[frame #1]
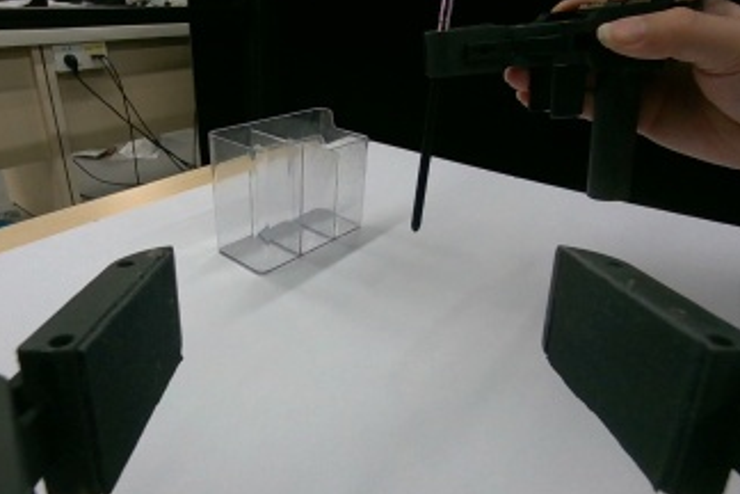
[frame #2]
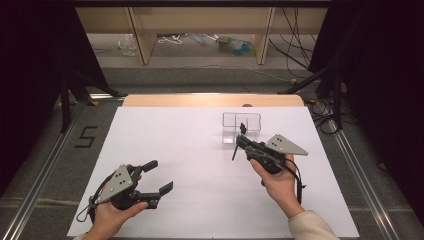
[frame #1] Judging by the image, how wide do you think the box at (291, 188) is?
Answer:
approx. 13.1 centimeters
